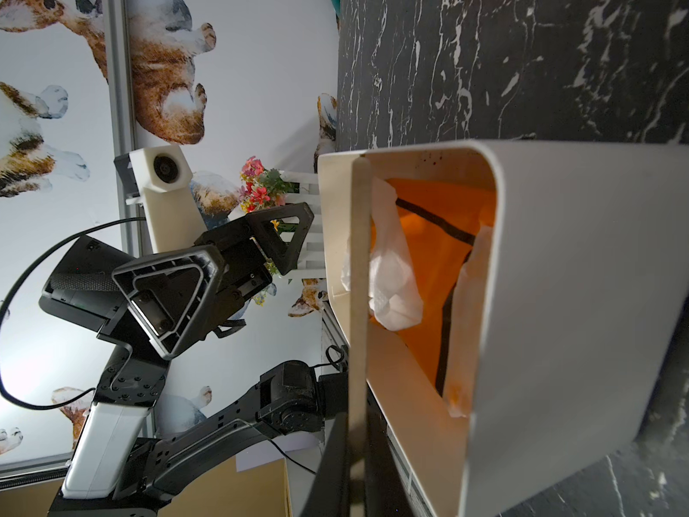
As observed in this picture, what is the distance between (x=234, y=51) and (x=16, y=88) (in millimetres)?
387

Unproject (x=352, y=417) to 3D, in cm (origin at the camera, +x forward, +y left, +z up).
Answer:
(7.4, -0.2, -3.9)

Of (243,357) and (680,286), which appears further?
(243,357)

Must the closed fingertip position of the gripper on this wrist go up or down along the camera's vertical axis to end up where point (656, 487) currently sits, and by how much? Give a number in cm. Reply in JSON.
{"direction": "down", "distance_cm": 3.8}

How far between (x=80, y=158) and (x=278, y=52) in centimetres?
44.4

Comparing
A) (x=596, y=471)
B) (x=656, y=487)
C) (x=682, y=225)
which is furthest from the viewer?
(x=596, y=471)

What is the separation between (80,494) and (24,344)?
41.3 cm

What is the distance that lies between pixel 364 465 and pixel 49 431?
919 millimetres

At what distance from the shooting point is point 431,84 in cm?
27.7

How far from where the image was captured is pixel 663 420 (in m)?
0.112

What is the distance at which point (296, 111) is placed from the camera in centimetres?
67.4

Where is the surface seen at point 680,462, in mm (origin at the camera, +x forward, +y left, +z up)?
(107, -134, -75)

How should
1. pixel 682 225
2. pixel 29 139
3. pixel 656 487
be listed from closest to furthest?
pixel 682 225 → pixel 656 487 → pixel 29 139

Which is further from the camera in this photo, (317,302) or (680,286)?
(317,302)

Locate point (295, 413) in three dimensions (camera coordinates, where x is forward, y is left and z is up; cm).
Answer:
(40.4, 6.8, -20.2)

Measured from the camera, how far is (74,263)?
0.273m

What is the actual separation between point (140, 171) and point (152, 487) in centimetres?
40.4

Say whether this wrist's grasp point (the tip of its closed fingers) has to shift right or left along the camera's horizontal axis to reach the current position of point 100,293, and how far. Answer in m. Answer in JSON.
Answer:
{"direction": "left", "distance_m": 0.236}

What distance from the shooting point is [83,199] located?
0.603 meters

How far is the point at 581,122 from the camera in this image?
144 mm

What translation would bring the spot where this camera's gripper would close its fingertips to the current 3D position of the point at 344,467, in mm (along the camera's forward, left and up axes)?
(-29, 5, 8)

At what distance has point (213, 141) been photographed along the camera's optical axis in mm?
642

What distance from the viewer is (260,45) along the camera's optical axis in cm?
63.5

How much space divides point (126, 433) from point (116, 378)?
87 mm

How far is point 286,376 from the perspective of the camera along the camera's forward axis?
43.6cm

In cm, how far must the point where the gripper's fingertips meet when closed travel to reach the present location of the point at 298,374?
37.2

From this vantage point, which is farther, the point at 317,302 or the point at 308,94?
the point at 317,302
